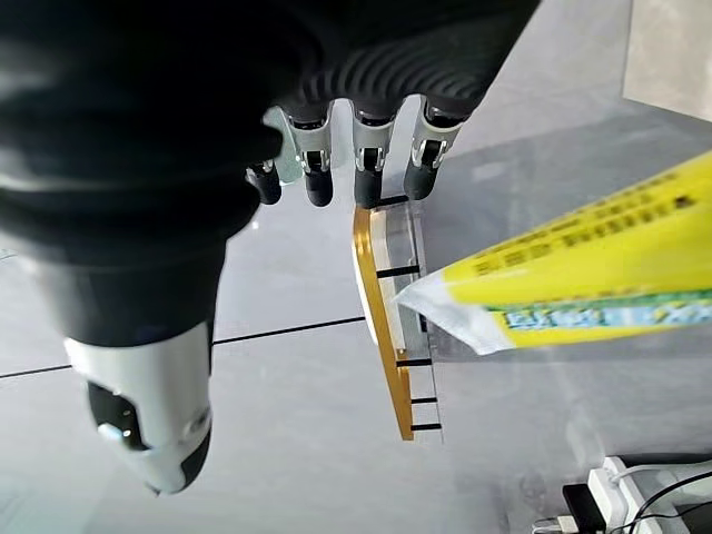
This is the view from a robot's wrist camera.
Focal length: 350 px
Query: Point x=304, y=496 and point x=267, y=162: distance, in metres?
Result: 0.899 m
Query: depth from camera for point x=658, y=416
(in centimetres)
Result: 54.8 cm
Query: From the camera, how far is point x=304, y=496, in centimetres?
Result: 84.5 cm
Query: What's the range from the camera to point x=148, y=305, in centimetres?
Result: 7.2 cm
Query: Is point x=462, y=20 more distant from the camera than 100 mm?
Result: No
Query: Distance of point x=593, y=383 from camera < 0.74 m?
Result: Yes
